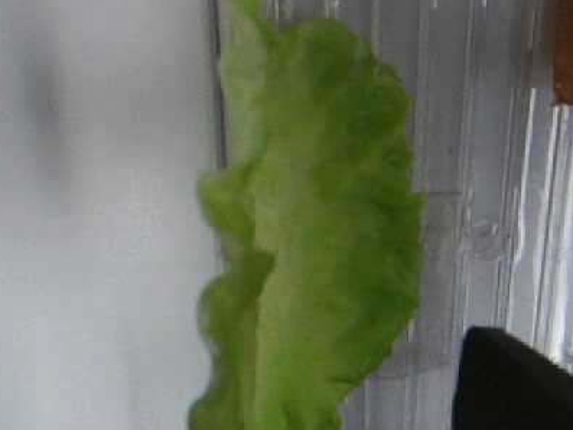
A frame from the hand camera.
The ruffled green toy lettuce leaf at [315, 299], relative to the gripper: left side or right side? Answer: Right.
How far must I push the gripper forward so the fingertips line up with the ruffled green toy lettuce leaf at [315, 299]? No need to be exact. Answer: 5 centimetres.
